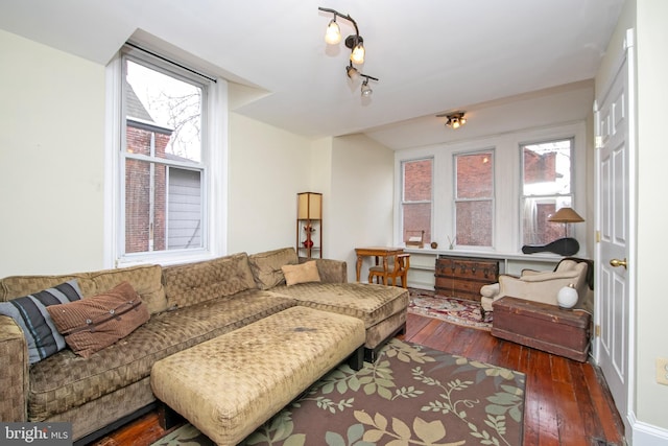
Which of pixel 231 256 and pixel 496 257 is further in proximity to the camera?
pixel 496 257

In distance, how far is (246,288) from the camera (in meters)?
2.95

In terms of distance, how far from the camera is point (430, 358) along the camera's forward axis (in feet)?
7.80

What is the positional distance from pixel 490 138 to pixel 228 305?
462cm

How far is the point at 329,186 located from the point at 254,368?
2.94 meters

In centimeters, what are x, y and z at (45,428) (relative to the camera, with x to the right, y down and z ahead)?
(-132, 94, 128)

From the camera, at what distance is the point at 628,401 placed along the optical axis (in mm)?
1498

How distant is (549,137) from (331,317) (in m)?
4.24

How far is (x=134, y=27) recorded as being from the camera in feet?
6.00

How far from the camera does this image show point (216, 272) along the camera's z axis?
2.73 m

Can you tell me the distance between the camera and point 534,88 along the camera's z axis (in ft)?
8.34

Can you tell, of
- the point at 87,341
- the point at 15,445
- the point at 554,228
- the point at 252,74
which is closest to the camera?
the point at 15,445

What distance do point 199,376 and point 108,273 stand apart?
1.29 metres

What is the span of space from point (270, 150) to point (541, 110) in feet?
11.5

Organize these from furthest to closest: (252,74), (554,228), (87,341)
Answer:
(554,228), (252,74), (87,341)

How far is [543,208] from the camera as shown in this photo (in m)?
4.23

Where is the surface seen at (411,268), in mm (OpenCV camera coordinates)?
(1431, 845, 5168)

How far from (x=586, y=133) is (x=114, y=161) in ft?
18.1

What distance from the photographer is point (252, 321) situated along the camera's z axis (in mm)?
2219

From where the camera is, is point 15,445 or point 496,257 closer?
point 15,445

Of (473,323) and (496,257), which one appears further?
(496,257)

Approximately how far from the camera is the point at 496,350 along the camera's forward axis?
101 inches

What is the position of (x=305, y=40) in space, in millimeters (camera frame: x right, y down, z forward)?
(-199, -1269, 1952)
